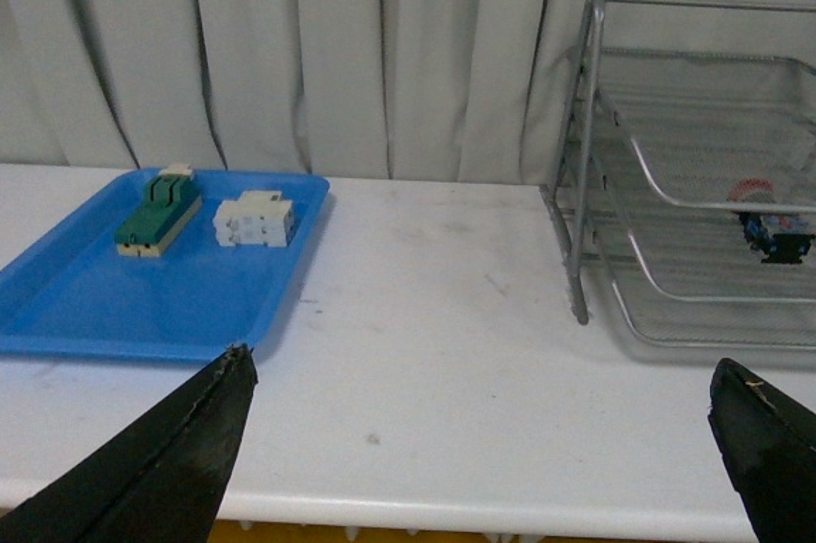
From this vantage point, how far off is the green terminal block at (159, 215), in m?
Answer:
Roughly 0.60 m.
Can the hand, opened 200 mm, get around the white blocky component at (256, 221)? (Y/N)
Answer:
Y.
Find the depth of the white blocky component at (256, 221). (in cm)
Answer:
Roughly 58 cm.
